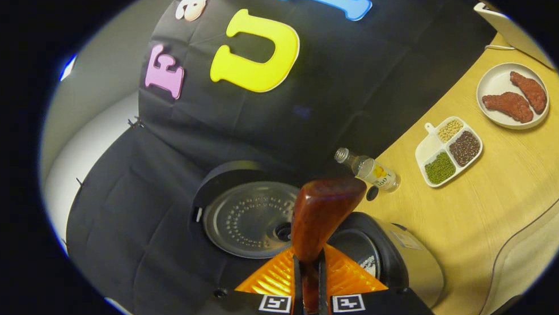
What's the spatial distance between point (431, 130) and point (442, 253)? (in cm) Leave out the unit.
37.4
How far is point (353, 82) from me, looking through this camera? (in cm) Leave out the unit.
50.7
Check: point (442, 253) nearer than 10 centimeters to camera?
No
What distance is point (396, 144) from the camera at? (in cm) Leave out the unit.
54.5
